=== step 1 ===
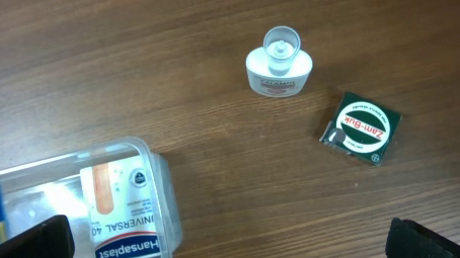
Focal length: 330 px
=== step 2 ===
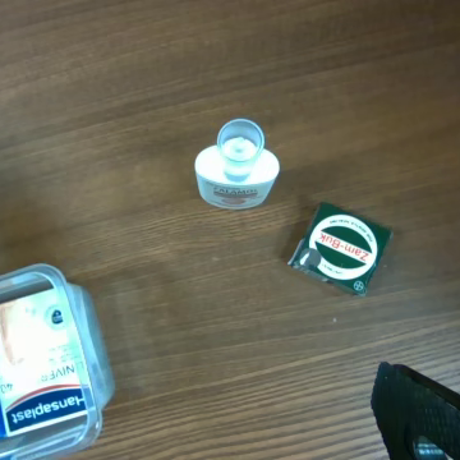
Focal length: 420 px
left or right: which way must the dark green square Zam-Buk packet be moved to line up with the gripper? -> left
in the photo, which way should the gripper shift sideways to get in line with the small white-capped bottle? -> right
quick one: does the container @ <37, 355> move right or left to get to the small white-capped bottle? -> right
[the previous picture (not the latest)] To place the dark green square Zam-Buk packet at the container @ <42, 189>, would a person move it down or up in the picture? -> down
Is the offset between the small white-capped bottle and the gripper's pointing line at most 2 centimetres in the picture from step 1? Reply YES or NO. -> NO
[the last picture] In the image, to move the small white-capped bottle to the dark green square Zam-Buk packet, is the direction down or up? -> down
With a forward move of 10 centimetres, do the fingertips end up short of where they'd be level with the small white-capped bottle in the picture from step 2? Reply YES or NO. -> YES
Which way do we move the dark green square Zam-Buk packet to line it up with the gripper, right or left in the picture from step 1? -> left
